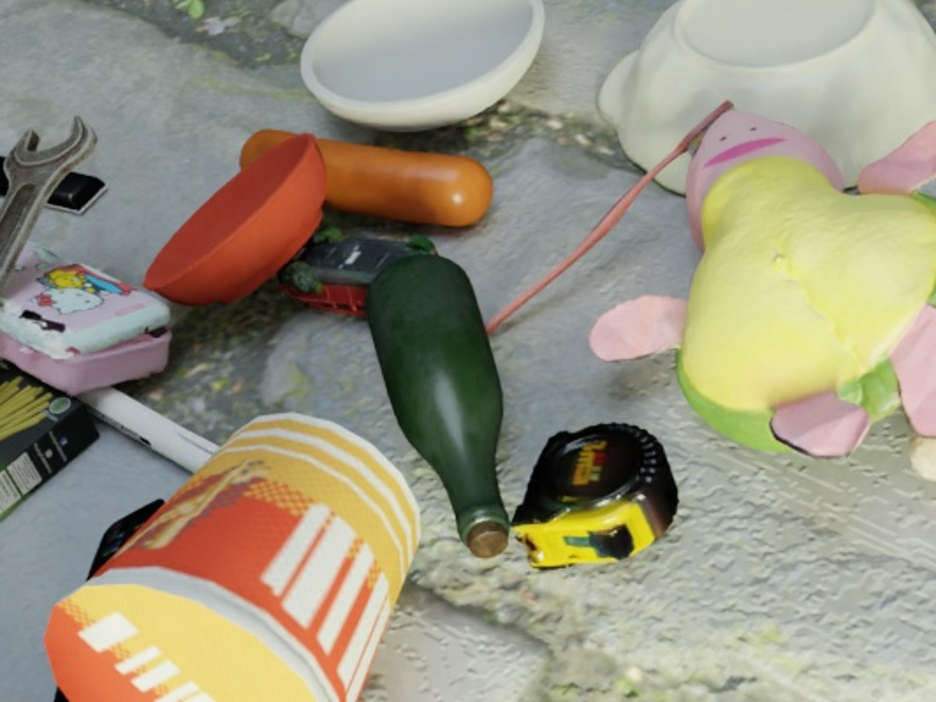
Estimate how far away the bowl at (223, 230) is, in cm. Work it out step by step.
Endpoints: (155, 292), (315, 139)
Physical size: about 12.0 cm
Apparent size = sqrt((315 - 155)^2 + (292 - 139)^2) = 221 px
Focal length: about 1610 px
Distance from the camera = focal length * physical size / apparent size = 1610 * 12.0 / 221 = 87.4 cm
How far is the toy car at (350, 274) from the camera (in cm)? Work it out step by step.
Endpoints: (277, 278), (434, 248)
Physical size: about 8.4 cm
Apparent size = sqrt((434 - 277)^2 + (278 - 248)^2) = 160 px
Distance from the camera = focal length * physical size / apparent size = 1610 * 8.4 / 160 = 84.5 cm
